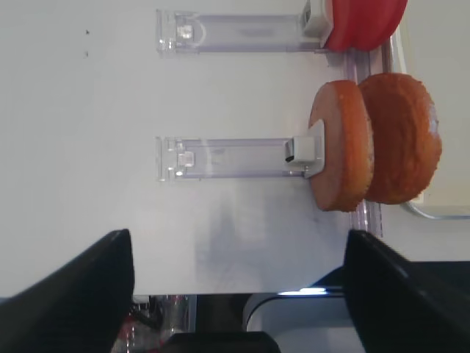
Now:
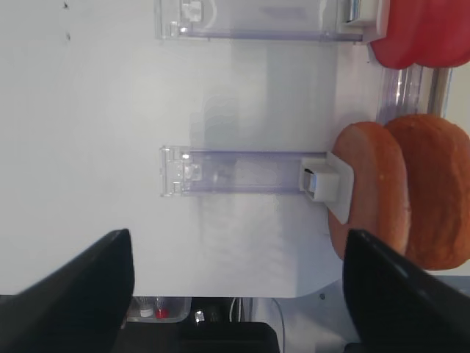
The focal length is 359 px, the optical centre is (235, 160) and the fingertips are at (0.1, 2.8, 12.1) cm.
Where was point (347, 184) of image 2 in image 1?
[320, 137]
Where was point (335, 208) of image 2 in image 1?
[314, 166]
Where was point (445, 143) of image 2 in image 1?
[398, 87]
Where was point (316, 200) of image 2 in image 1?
[295, 160]
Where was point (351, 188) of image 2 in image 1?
[323, 138]
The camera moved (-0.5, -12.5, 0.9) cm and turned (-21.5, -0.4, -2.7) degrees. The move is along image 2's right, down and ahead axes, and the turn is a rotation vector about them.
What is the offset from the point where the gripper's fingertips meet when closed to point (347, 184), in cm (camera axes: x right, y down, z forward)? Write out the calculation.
Match in image 1: (320, 137)
Lens distortion: small
Corrected for the turn = (320, 137) rotated by (21.5, 0.4, 2.7) degrees = (336, -4)
Parallax in y = -4 - 184 = -188 px
Pixels from centre = -4 - 160 = -164 px
Depth = (focal length * move down - pixels from centre * move ahead) / parallax = (359 * (-12.5) - (-164) * 0.9) / (-188) = (-4487.5 - (-147.6)) / (-188) = -4339.9 / (-188) = 23.1 cm
Right of the camera = (x - centre x) * depth / focal length = (347 - 235) * 23.1 / 359 = 7.2 cm
Down from the camera = (y - centre y) * depth / focal length = (184 - 160) * 23.1 / 359 = 1.5 cm
From the fingertips = (right, down, depth) - fingertips = (7.2, 1.5, 23.1) - (0.1, 2.8, 12.1) = (7.1, -1.3, 11.0) cm
Between the fingers? no
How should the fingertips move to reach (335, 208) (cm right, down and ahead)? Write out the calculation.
Match in image 1: (314, 166)
Lens distortion: small
Corrected for the turn = (314, 166) rotated by (21.5, 0.4, 2.7) degrees = (325, 30)
Parallax in y = 30 - 208 = -178 px
Pixels from centre = 30 - 160 = -130 px
Depth = (focal length * move down - pixels from centre * move ahead) / parallax = (359 * (-12.5) - (-130) * 0.9) / (-178) = (-4487.5 - (-117)) / (-178) = -4370.5 / (-178) = 24.6 cm
Right of the camera = (x - centre x) * depth / focal length = (335 - 235) * 24.6 / 359 = 6.9 cm
Down from the camera = (y - centre y) * depth / focal length = (208 - 160) * 24.6 / 359 = 3.3 cm
From the fingertips = (right, down, depth) - fingertips = (6.9, 3.3, 24.6) - (0.1, 2.8, 12.1) = (6.8, 0.5, 12.5) cm
Between the fingers? no
